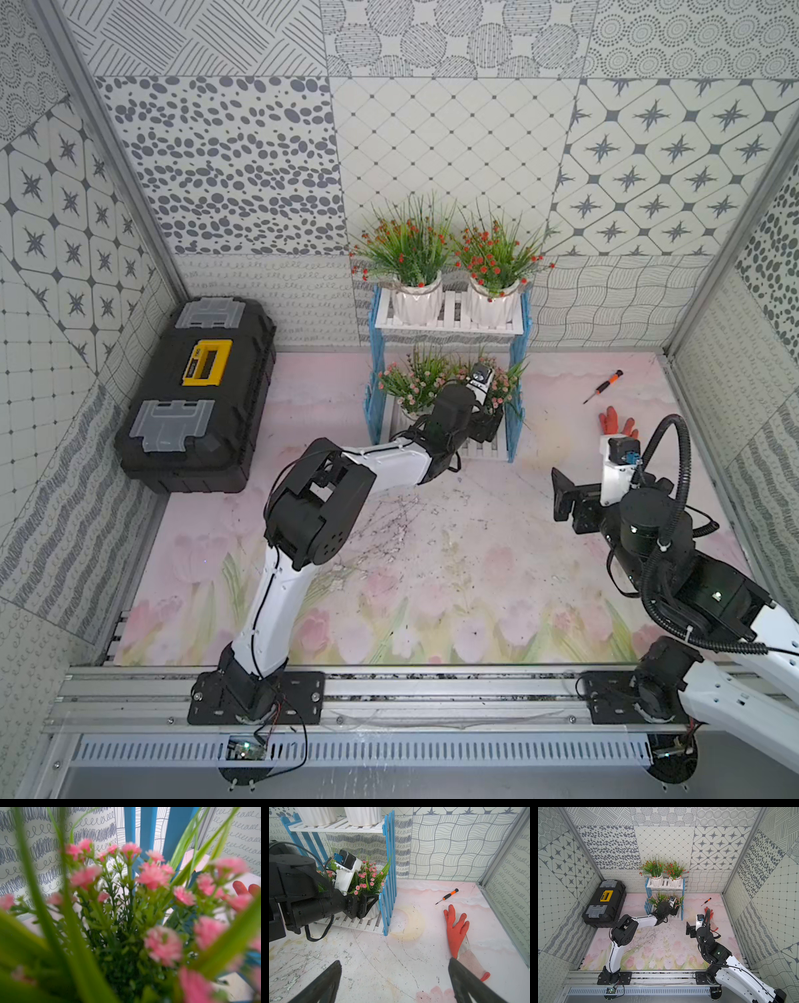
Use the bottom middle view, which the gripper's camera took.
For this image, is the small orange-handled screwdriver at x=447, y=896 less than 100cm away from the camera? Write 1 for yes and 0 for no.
1
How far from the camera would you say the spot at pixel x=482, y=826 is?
45.6cm
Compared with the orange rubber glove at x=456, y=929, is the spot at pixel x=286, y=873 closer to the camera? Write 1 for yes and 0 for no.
1
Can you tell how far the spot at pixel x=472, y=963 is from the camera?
31.6cm
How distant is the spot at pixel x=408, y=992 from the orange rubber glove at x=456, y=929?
22.5cm
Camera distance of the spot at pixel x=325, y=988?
7.5cm
